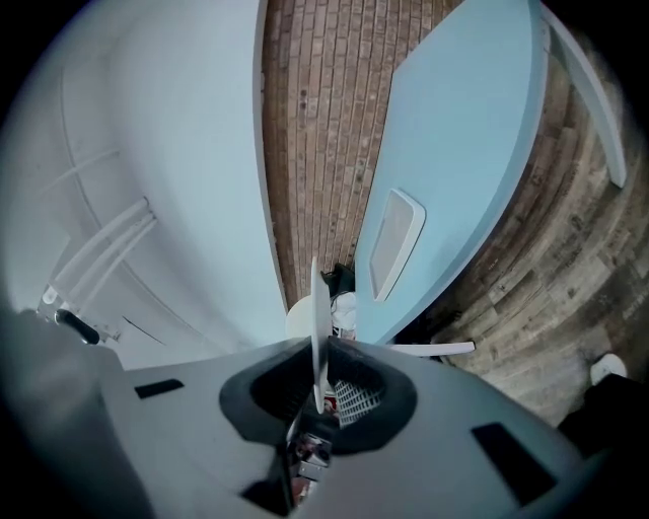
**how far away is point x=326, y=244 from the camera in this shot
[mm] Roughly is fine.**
1238 mm

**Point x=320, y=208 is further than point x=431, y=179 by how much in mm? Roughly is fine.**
754 mm

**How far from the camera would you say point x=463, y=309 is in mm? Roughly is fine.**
790 mm

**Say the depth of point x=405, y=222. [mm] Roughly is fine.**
342 mm

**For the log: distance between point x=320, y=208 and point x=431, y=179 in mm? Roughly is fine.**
821 mm

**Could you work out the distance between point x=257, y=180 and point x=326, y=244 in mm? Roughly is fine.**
690 mm

